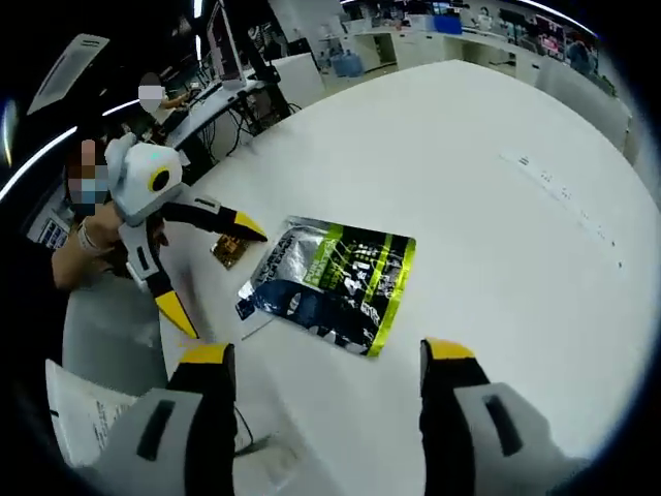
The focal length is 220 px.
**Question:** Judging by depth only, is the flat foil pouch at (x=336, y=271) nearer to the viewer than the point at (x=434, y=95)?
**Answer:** yes

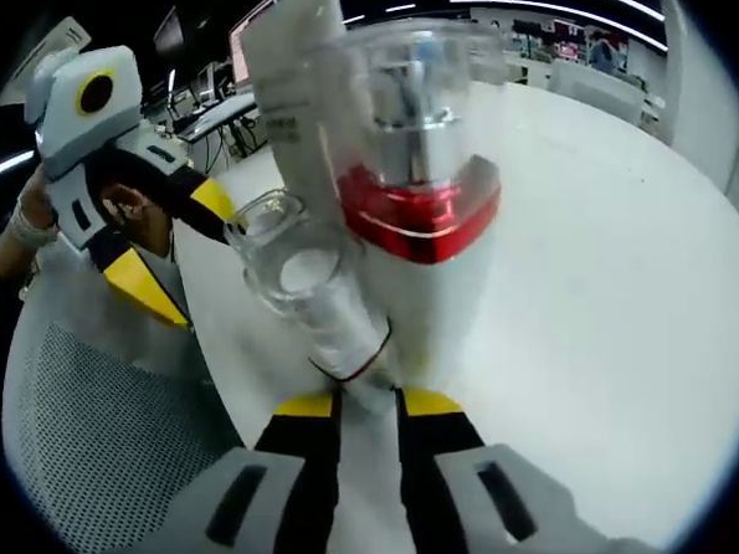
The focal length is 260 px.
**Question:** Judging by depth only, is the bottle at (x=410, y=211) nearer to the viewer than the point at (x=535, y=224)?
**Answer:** yes

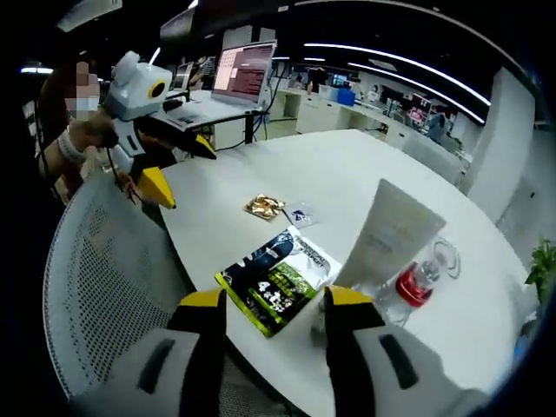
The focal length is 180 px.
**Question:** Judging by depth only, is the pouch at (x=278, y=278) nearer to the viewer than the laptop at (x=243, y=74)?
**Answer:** yes

